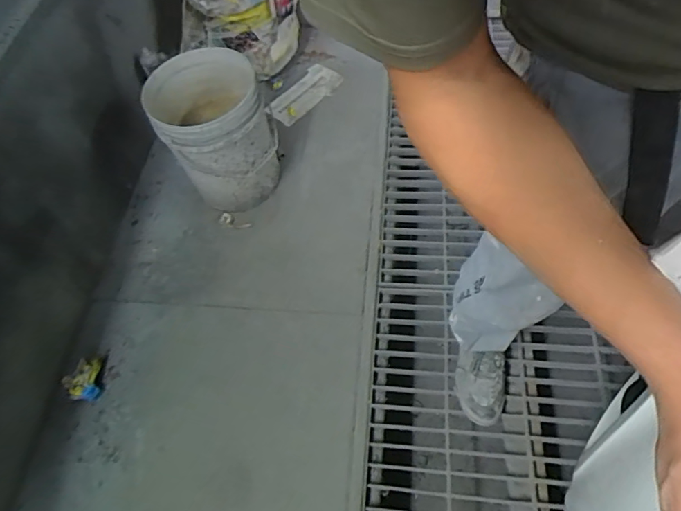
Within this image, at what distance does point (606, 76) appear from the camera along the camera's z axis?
40.0 cm

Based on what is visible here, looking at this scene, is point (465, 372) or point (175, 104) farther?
point (175, 104)

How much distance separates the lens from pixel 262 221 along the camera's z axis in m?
1.454

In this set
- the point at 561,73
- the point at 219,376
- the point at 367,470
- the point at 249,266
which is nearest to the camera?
the point at 561,73

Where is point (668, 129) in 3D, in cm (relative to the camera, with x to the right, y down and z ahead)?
(27.3, -10.5, 39.0)

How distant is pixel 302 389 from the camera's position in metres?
1.152

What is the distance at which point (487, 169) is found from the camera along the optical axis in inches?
12.22

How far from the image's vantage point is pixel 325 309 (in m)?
1.268

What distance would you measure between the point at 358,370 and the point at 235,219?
61.7 cm

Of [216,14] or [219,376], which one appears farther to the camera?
[216,14]

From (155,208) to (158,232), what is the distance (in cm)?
9.2

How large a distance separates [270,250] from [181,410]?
0.504 m

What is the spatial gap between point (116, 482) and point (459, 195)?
1025mm

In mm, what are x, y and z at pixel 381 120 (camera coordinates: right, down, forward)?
(148, -483, 1677)

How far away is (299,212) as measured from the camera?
1.452 metres

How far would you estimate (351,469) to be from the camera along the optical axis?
1.043 m

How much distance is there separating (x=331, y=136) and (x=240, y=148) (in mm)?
446

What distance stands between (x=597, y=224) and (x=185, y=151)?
1143 mm

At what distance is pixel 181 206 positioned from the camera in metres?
1.494

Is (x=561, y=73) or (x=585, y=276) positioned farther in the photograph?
(x=561, y=73)

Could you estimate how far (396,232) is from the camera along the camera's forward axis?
1.403 meters

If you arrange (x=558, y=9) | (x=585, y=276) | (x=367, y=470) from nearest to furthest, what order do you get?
(x=585, y=276)
(x=558, y=9)
(x=367, y=470)

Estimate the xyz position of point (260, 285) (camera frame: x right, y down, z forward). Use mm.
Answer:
(-226, 85, 1320)
